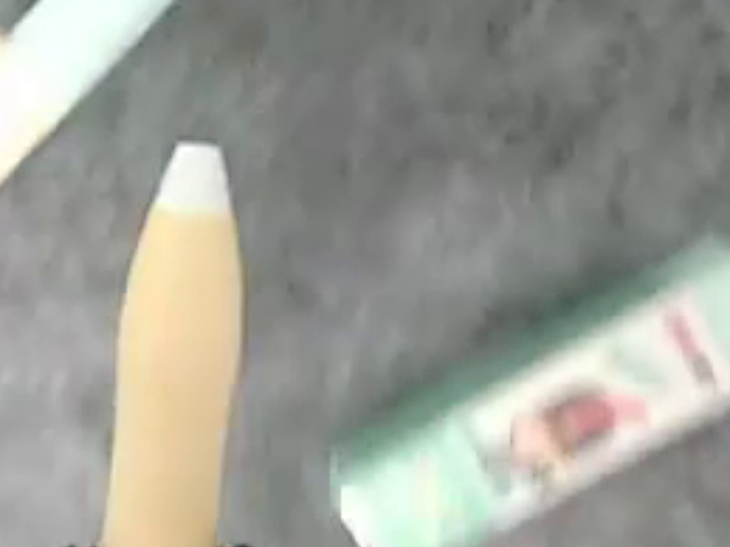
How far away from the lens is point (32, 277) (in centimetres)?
17.7

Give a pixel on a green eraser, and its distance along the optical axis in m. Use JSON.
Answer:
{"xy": [573, 415], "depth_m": 0.170}

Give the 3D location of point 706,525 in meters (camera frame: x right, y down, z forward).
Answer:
(0.048, 0.036, 0.185)

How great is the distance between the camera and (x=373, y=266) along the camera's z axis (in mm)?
178

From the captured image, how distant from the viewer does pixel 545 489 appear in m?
0.172

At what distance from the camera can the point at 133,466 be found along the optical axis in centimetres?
12.2

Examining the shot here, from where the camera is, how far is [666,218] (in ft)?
0.582

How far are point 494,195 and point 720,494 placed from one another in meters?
0.054

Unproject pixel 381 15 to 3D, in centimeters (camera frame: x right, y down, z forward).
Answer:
(0.2, -3.4, 17.2)

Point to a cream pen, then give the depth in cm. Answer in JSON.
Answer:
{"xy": [173, 367], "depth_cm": 12.0}

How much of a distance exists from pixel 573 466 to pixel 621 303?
2.3 cm

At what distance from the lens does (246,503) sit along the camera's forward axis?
7.19 inches

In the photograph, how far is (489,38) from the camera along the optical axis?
173 millimetres

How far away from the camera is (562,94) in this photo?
174 mm

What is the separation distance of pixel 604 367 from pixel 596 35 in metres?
0.043

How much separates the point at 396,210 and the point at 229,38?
32 mm
